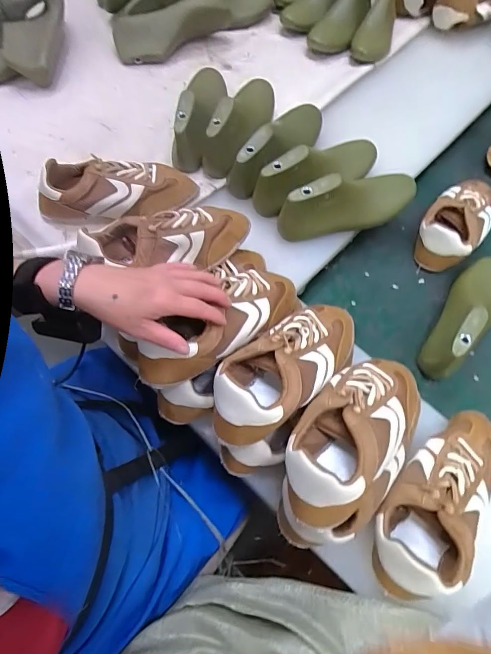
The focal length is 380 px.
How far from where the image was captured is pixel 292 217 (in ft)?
1.919

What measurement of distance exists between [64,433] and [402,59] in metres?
0.967

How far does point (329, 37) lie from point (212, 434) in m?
0.841

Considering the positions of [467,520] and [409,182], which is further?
[409,182]

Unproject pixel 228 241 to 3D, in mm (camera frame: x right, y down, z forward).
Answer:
(-23, -119, 524)

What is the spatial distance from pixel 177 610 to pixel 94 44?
1033 mm

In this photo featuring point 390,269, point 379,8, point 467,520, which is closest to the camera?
point 467,520

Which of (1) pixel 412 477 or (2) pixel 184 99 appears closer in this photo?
(1) pixel 412 477

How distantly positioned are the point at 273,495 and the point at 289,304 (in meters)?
0.243

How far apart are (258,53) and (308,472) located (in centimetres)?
87.2

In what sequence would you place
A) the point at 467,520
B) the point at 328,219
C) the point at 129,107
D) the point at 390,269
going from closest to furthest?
the point at 467,520, the point at 328,219, the point at 390,269, the point at 129,107

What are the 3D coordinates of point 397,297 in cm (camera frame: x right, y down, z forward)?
(26.0, -5.1, 64.9)

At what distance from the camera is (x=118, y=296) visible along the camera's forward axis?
347 millimetres

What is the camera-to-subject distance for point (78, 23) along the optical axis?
849mm

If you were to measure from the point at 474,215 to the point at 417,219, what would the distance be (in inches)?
3.81

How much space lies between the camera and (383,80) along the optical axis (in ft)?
2.637

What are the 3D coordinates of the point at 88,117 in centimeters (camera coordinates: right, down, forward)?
(-29.4, -39.3, 70.8)

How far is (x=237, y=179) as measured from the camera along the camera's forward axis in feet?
2.040

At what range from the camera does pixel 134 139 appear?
699 mm

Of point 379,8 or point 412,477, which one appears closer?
point 412,477

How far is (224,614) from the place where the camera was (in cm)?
41.1

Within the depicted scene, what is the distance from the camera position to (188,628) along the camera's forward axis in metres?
0.407

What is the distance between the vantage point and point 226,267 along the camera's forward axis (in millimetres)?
534
